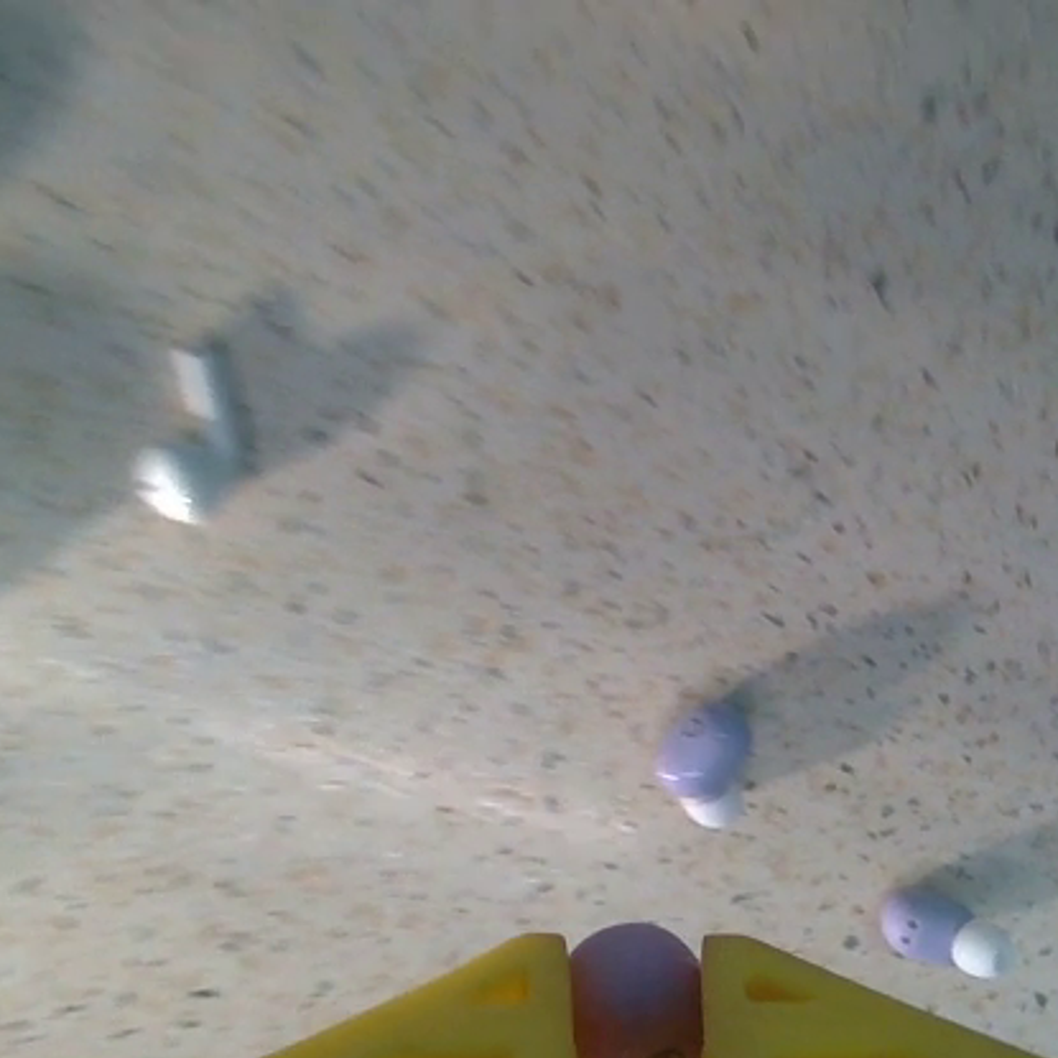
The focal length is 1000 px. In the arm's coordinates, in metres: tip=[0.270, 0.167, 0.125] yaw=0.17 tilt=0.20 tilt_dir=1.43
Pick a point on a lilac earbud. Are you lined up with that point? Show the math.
Lilac earbud: at (704, 753)
Going straight down, the gripper lands at: (640, 992)
Error right in the picture ≈ 0.020 m
Error up in the picture ≈ -0.020 m (as if seen from straight overhead; perspective puts the point's pixel above the landing spot)
Picture right, in the arm's axes = (cos(yaw), sin(yaw)) = (cos(0.17), sin(0.17)) = (0.986, 0.169)
Picture up, in the arm's axes = (-sin(yaw), cos(yaw)) = (-0.169, 0.986)
Move = error right × picture right + error up × picture up = 0.020 × (0.986, 0.169) + (-0.020) × (-0.169, 0.986) = (0.023, -0.016) m
New position = tip + move = (0.270, 0.167) + (0.023, -0.016) = (0.293, 0.151) m
Length of the move = √(0.023² + (-0.016)²) = 0.028 m
Lined up (within 0.02 m)? 0.028 ≥ 0.02, so no
